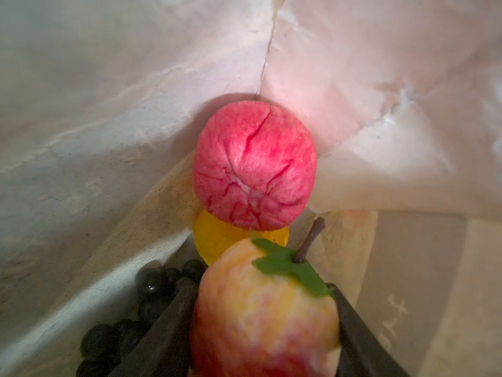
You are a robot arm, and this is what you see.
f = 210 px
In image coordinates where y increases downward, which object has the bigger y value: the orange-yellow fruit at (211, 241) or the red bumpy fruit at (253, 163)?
the orange-yellow fruit
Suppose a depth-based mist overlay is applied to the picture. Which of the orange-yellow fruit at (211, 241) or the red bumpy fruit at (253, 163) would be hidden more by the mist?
the orange-yellow fruit
